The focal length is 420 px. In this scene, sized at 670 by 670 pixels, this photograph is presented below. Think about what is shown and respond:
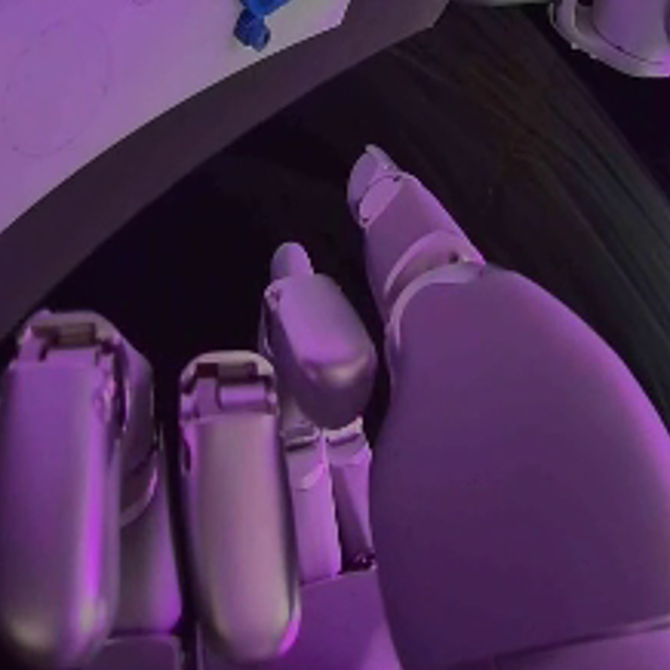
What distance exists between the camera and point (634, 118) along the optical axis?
2.130 m

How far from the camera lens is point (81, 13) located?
0.501 ft

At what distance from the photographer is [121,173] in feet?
0.903

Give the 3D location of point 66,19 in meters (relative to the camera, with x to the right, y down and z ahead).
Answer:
(-0.126, -0.110, 0.148)

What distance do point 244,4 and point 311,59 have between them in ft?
0.614

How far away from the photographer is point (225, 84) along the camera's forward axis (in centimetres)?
31.7

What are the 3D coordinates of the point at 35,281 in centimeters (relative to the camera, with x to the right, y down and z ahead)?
(-20.7, -2.8, 24.8)

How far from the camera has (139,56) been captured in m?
0.205

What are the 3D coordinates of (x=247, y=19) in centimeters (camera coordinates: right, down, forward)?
(-6.6, -17.2, 25.5)

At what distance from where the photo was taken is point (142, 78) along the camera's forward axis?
219 millimetres

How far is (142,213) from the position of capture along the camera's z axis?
1.066 feet

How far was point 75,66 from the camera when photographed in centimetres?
17.0

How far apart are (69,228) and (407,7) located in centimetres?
50.7

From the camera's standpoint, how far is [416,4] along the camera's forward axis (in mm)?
546

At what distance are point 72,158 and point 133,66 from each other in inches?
2.12

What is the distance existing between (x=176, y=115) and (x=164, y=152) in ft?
0.092
